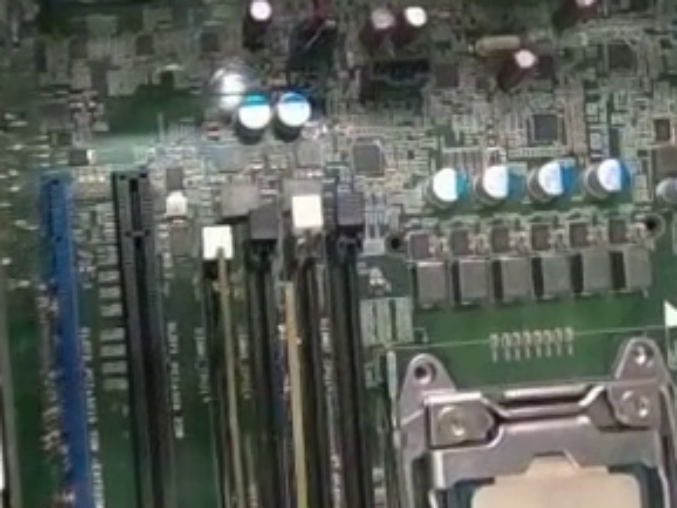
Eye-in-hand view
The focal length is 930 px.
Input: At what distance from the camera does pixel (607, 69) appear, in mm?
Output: 245 mm
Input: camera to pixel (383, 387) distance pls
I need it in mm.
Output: 229 mm
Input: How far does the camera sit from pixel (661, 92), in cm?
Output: 24.7 cm
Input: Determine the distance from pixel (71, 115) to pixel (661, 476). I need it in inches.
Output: 6.7 in
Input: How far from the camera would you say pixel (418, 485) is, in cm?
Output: 22.5 cm
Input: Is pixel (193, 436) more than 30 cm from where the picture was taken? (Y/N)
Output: N
